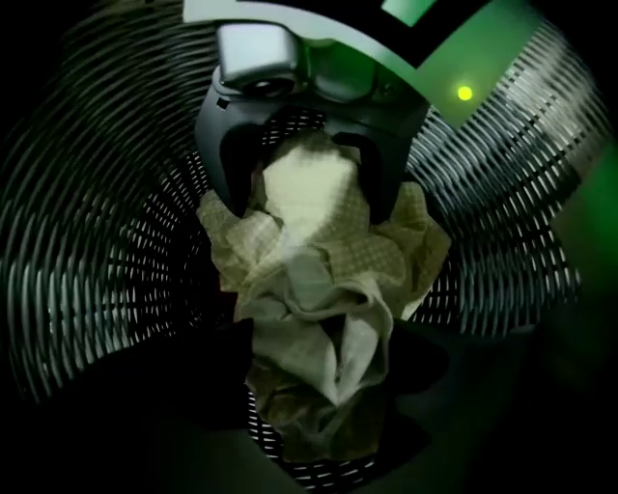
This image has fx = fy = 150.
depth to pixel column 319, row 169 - 10.4 centimeters
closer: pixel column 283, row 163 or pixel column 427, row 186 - pixel column 283, row 163
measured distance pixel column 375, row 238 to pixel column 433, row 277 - 7.1 centimeters
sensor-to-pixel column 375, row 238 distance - 11.0 centimeters
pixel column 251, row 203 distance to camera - 13.8 centimeters
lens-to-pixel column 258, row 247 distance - 13.0 centimeters
